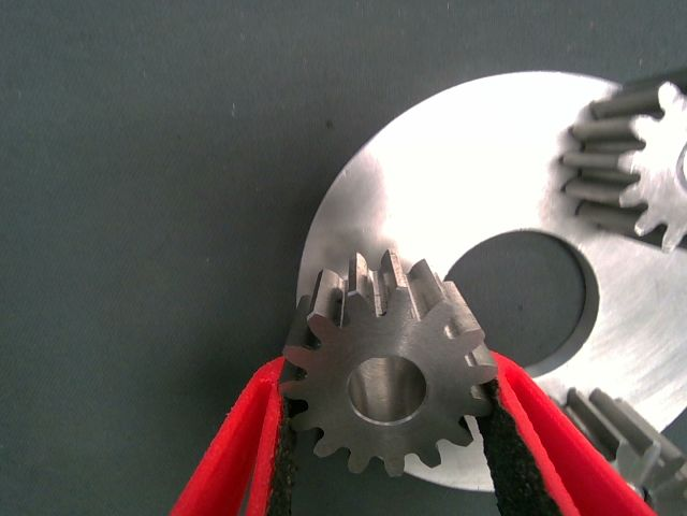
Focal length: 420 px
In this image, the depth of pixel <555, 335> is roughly 137 millimetres.
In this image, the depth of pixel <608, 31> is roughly 114 millimetres.
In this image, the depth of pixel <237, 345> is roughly 140 millimetres.
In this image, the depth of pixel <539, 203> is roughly 119 millimetres.
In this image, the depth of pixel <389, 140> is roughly 116 millimetres.
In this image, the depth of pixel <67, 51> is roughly 118 millimetres.
